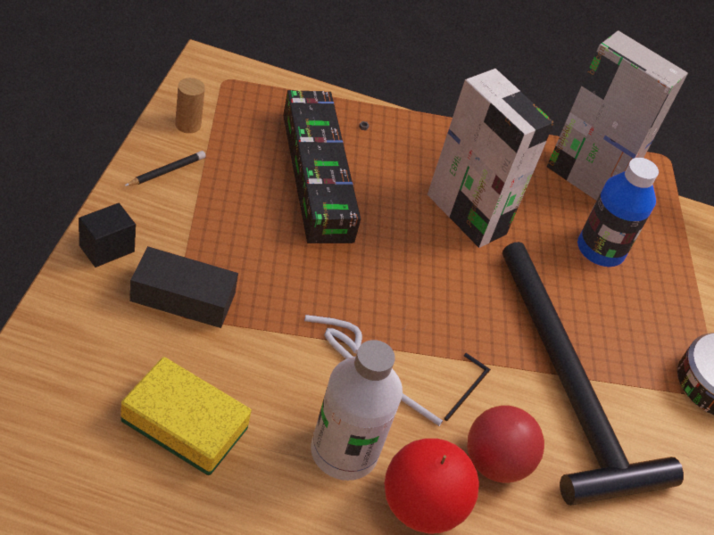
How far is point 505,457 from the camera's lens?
2.982 ft

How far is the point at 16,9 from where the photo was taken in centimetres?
232.4

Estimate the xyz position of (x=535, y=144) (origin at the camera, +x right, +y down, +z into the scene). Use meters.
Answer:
(0.172, -0.119, 1.046)

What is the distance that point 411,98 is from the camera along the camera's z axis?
2372mm

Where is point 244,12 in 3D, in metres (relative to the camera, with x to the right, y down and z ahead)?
(-0.255, -0.581, 2.463)

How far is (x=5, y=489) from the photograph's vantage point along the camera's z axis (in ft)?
2.84

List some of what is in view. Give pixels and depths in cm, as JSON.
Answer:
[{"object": "hammer", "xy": [585, 404], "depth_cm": 99.7}]

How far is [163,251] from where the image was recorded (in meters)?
1.01

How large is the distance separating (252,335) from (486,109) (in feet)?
1.03

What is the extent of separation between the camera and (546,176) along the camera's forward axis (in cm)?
123.2

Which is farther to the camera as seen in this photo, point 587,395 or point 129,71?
point 129,71

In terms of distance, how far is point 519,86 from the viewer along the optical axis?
8.105 ft

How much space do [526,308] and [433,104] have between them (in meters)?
1.34

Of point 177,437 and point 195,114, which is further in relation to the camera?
point 195,114

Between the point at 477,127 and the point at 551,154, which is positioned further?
the point at 551,154

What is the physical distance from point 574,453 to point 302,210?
367mm

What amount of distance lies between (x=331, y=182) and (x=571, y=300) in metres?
0.28

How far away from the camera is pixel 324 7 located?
2.53 m
